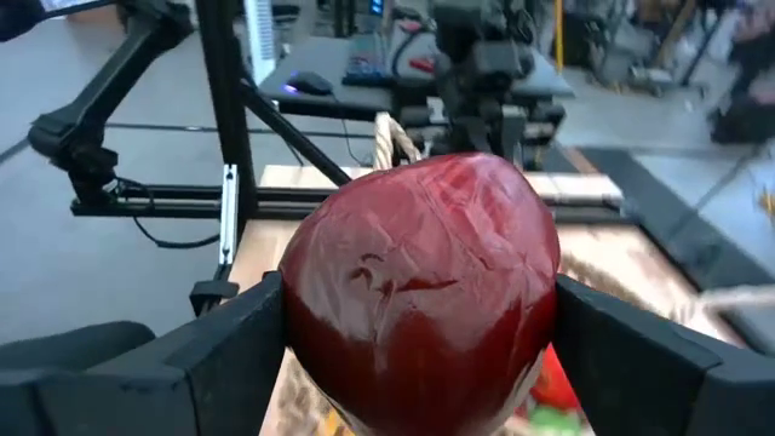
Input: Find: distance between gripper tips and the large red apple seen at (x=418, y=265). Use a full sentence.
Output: Right now, the large red apple seen at (x=418, y=265) is 0.027 m from the gripper tips.
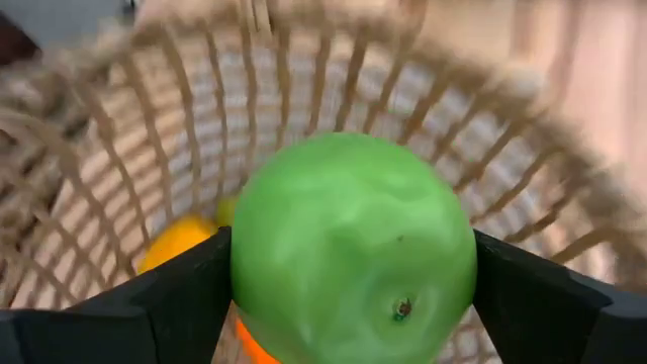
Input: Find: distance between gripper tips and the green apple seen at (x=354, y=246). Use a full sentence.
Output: Right now, the green apple seen at (x=354, y=246) is 0.035 m from the gripper tips.
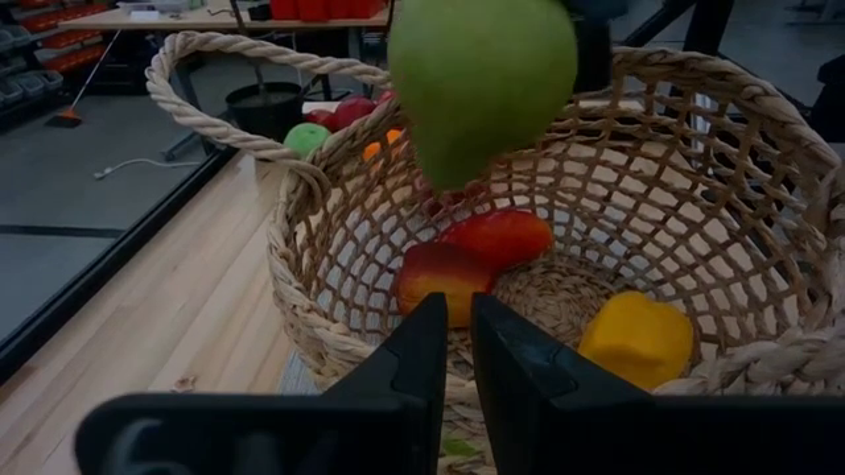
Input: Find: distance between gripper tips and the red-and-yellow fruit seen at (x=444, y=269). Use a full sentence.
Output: Right now, the red-and-yellow fruit seen at (x=444, y=269) is 0.199 m from the gripper tips.
